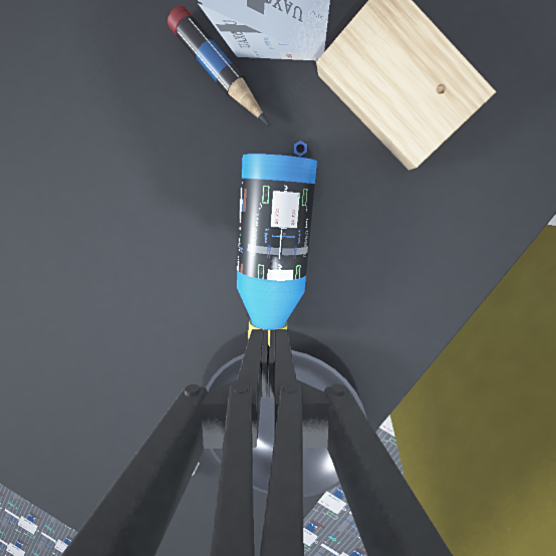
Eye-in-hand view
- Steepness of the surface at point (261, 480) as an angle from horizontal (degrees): 54
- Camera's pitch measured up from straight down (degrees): 17
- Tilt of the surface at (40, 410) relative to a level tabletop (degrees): 0
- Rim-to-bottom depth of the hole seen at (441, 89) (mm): 4
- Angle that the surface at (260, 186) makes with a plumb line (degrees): 73
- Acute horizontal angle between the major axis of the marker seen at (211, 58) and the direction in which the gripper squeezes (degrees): 48
